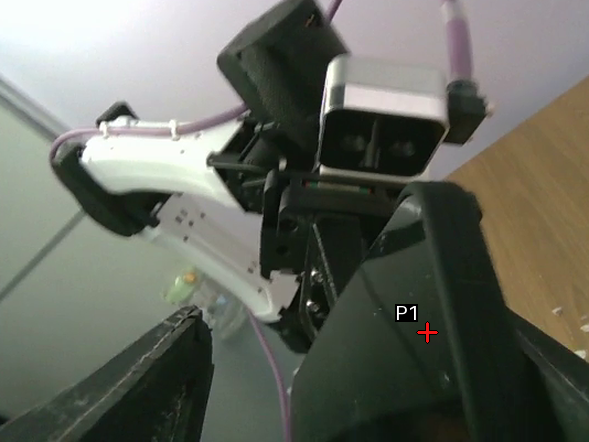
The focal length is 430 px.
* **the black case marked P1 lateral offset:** 1.5 centimetres right.
